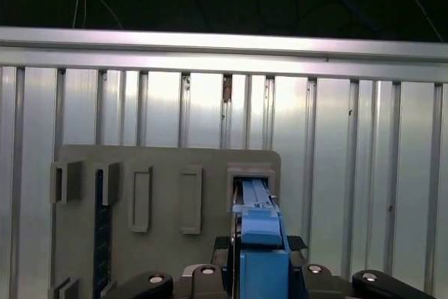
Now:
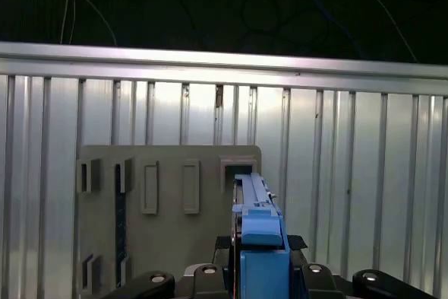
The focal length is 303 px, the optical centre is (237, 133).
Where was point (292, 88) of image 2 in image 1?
[319, 78]
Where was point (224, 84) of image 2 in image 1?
[233, 74]
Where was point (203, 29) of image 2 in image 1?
[217, 24]
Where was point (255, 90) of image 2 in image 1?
[272, 80]
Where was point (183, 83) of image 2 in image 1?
[182, 72]
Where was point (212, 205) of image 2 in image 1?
[217, 225]
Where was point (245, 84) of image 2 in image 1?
[260, 73]
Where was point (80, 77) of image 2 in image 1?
[58, 67]
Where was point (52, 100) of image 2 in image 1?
[26, 94]
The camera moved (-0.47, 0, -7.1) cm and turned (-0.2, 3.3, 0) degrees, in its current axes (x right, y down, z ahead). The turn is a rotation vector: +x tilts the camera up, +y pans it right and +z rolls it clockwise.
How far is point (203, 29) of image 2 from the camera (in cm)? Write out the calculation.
Same point in image 1: (217, 24)
Lens distortion: small
Corrected for the turn = (217, 24) rotated by (0.2, -3.3, 0) degrees = (199, 22)
Shift in y = 22 - 29 = -7 px, too small to triangulate
Estimated depth ≈ 117.7 cm
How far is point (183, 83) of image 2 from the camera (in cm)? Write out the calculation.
Same point in image 1: (182, 72)
Lens distortion: small
Corrected for the turn = (182, 72) rotated by (0.2, -3.3, 0) degrees = (164, 70)
Shift in x = 164 - 183 = -19 px
Pixels from centre = 164 - 237 = -73 px
Depth = (focal length × move right - pixels from centre × move ahead) / shift = (303 × (-0.47) - (-73) × (-7.1)) / (-19) = (-142.41 - 518.3) / (-19) = -660.71 / (-19) = 34.8 cm
